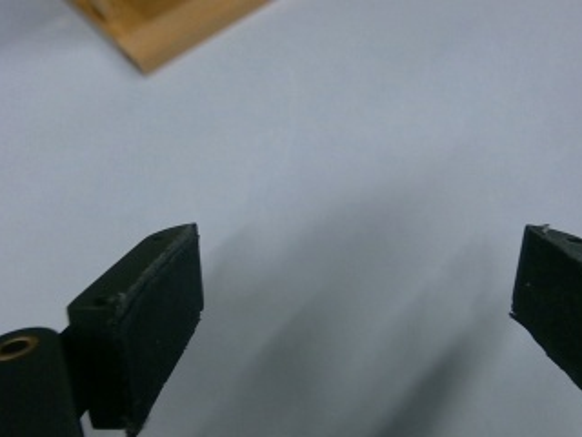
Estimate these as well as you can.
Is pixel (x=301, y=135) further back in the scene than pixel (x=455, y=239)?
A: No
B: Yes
B
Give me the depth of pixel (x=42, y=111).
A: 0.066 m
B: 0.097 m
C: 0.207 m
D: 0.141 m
C
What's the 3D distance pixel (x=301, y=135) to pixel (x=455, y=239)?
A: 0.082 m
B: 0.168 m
A
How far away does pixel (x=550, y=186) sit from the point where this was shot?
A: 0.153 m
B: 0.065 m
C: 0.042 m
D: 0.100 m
A
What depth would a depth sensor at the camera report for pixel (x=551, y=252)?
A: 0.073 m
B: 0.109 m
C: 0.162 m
A
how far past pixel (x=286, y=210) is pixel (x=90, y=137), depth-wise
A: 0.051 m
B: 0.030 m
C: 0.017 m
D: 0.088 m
B
